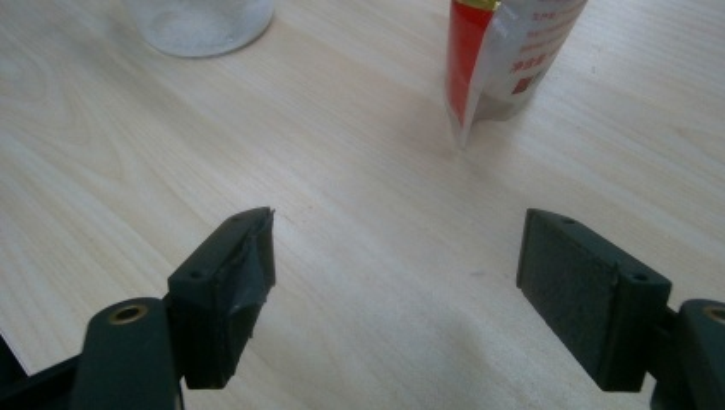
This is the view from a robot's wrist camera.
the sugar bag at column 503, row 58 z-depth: 14 cm.
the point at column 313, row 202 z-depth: 15 cm.
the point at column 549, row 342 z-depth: 12 cm.
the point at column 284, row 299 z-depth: 13 cm.
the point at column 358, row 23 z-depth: 22 cm.
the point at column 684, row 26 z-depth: 22 cm.
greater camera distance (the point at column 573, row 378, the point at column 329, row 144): The point at column 329, row 144.
